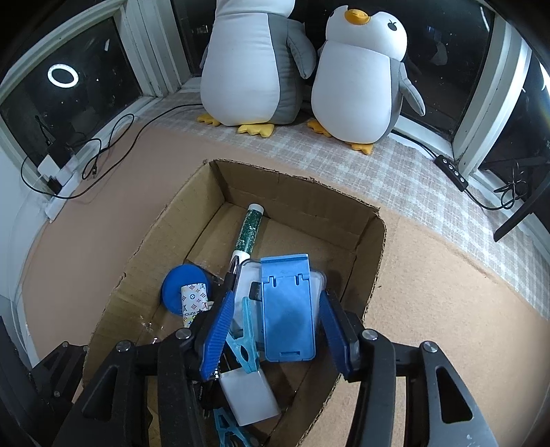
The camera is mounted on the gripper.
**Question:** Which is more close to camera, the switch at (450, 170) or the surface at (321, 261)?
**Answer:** The surface at (321, 261).

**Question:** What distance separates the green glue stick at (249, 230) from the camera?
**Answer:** About 0.196 m.

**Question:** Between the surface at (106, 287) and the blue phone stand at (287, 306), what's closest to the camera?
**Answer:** The blue phone stand at (287, 306).

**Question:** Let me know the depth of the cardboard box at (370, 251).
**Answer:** About 0.152 m.

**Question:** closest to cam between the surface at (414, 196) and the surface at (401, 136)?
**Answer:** The surface at (414, 196).

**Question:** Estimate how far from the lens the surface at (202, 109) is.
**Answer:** About 0.362 m.

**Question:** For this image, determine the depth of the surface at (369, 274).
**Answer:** About 0.135 m.

